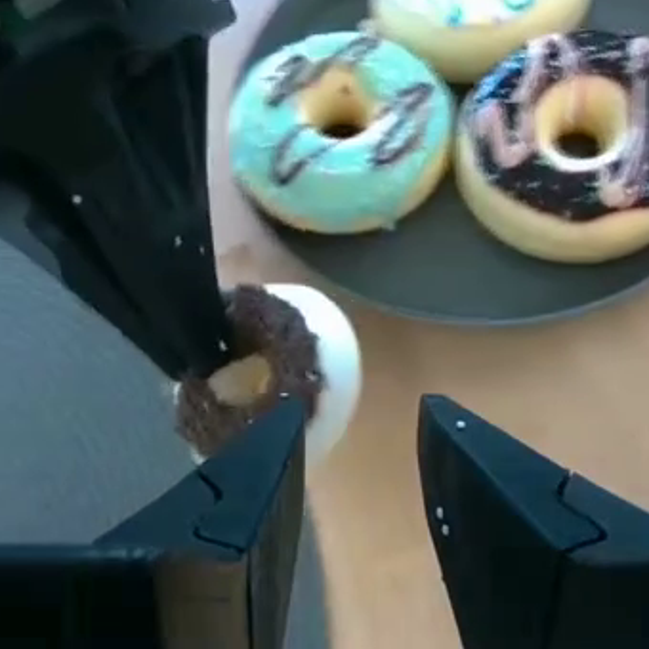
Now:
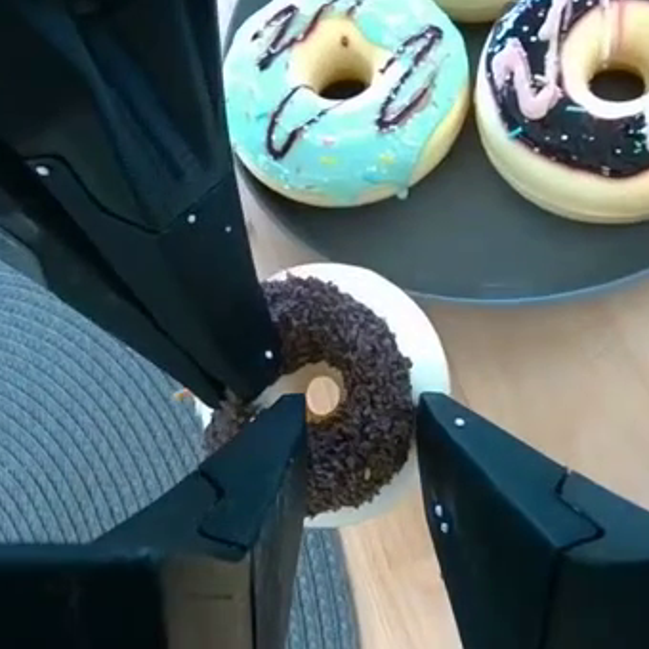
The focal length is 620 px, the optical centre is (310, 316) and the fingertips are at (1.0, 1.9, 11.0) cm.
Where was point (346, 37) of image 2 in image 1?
[346, 86]
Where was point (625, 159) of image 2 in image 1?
[581, 207]
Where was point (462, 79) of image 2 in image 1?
[447, 129]
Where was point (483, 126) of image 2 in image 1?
[462, 171]
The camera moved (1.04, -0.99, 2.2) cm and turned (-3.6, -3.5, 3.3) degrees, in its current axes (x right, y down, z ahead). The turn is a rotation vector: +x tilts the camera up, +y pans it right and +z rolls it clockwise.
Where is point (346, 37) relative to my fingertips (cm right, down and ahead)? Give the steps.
Same point in image 1: (346, 86)
Lens distortion: small
With the camera's turn undone = (346, 86) rotated by (3.6, 3.5, -3.3) degrees = (371, 36)
Shift in x = 371 - 346 = 25 px
Pixels from centre = 371 - 310 = 61 px
Depth = (focal length * move right - pixels from centre * move ahead) / shift = (620 * 1.04 - 61 * 2.2) / 25 = (644.8 - 134.2) / 25 = 510.6 / 25 = 20.4 cm
Right of the camera = (x - centre x) * depth / focal length = (346 - 310) * 20.4 / 620 = 1.2 cm
Down from the camera = (y - centre y) * depth / focal length = (37 - 316) * 20.4 / 620 = -9.2 cm
From the fingertips = (right, down, depth) - fingertips = (1.2, -9.2, 20.4) - (1.0, 1.9, 11.0) = (0.2, -11.1, 9.4) cm
Between the fingers? no
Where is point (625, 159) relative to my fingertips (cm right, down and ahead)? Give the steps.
Same point in image 1: (581, 207)
Lens distortion: small
With the camera's turn undone = (581, 207) rotated by (3.6, 3.5, -3.3) degrees = (623, 145)
Shift in y = 145 - 159 = -14 px
Pixels from centre = 145 - 316 = -171 px
Depth = (focal length * move down - pixels from centre * move ahead) / shift = (620 * (-0.99) - (-171) * 2.2) / (-14) = (-613.8 - (-376.2)) / (-14) = -237.6 / (-14) = 17.0 cm
Right of the camera = (x - centre x) * depth / focal length = (625 - 310) * 17.0 / 620 = 8.6 cm
Down from the camera = (y - centre y) * depth / focal length = (159 - 316) * 17.0 / 620 = -4.3 cm
From the fingertips = (right, down, depth) - fingertips = (8.6, -4.3, 17.0) - (1.0, 1.9, 11.0) = (7.6, -6.2, 6.0) cm
Between the fingers? no
